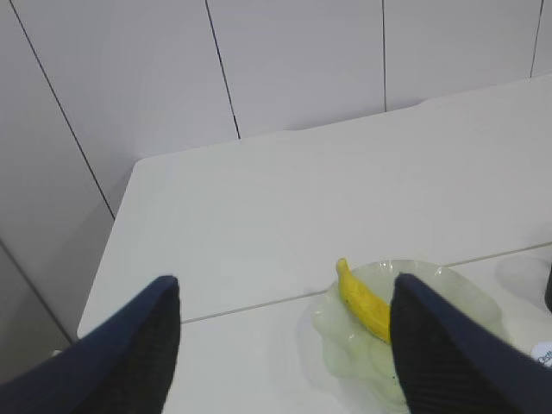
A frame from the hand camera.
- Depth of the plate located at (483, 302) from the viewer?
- 0.514 m, roughly.
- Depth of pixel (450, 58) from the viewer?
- 1.084 m, roughly.
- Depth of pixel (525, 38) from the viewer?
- 1.077 m, roughly.
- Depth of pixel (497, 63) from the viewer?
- 1.106 m, roughly.
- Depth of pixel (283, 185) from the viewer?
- 0.922 m, roughly.
